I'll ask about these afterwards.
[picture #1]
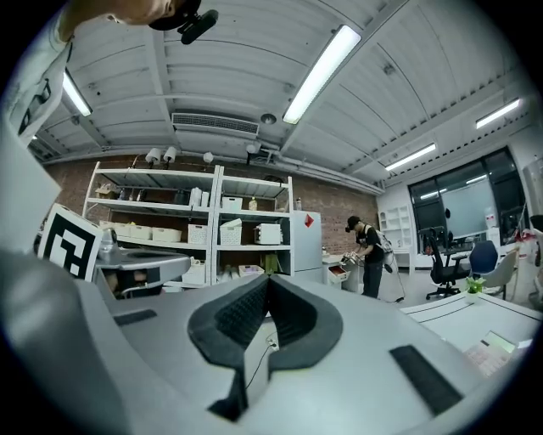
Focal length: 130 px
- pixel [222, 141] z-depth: 184cm.
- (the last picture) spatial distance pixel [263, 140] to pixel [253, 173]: 64cm.
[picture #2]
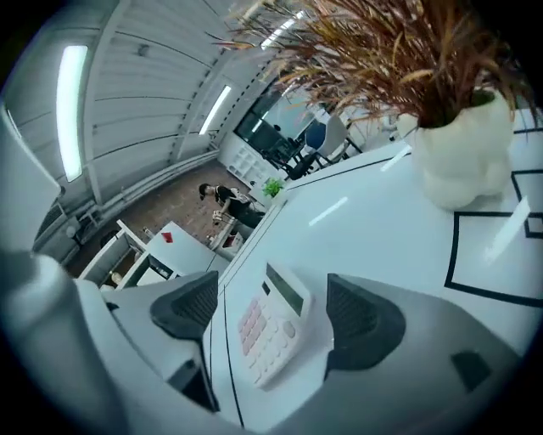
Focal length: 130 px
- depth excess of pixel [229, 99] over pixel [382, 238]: 258cm.
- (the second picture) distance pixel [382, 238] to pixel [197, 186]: 359cm.
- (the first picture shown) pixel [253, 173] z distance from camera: 240cm.
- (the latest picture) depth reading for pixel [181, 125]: 204cm.
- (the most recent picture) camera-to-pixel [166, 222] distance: 204cm.
